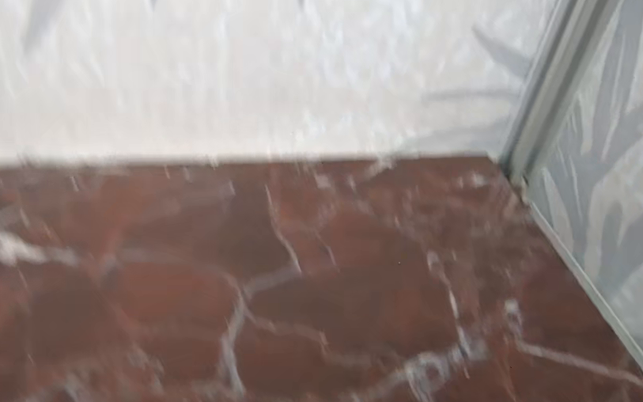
Which of the point at (130, 340) and the point at (595, 300) is at the greater distance from the camera? Answer: point at (595, 300)
If I'm looking through this camera, how far away is the point at (381, 332) (meters)? Round it. Answer: 0.38
Identify the one closer to the camera: the point at (22, 168) or the point at (517, 64). Answer: point at (22, 168)
As seen in the photo, which lies farther from the camera: the point at (582, 98) or the point at (178, 365)? Answer: point at (582, 98)
